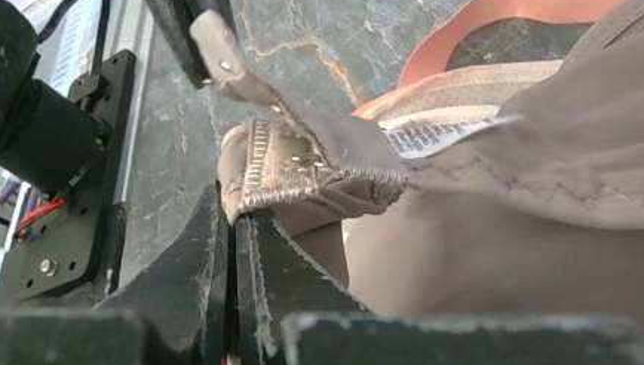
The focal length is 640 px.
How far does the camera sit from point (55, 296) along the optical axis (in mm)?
385

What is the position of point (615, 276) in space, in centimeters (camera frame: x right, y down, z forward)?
(8.1, 2.6, 19.4)

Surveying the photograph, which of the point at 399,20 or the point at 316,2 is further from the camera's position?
the point at 316,2

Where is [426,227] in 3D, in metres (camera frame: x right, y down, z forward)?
(0.034, 0.015, 0.223)

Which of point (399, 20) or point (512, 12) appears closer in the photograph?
point (512, 12)

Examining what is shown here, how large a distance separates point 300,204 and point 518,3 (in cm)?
21.3

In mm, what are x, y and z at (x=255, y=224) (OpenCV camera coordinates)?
(-12, 7, 114)

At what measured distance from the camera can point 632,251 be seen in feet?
0.64

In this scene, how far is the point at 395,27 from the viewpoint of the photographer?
345 millimetres

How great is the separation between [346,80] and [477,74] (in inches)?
3.62

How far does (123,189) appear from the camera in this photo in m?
0.41

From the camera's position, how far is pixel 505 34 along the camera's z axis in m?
0.30

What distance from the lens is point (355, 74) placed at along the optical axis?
345 millimetres

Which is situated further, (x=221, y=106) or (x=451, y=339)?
(x=221, y=106)

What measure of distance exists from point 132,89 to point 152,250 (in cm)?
15.5

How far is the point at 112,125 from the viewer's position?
43.7cm

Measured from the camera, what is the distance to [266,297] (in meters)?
0.08

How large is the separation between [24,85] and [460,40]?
26.4cm

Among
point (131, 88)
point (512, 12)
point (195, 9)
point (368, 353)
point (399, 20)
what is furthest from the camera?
point (131, 88)

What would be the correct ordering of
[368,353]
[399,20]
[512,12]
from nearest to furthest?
[368,353] < [512,12] < [399,20]

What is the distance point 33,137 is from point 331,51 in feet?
0.64

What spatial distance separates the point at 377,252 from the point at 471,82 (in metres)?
0.09

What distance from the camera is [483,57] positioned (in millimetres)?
302
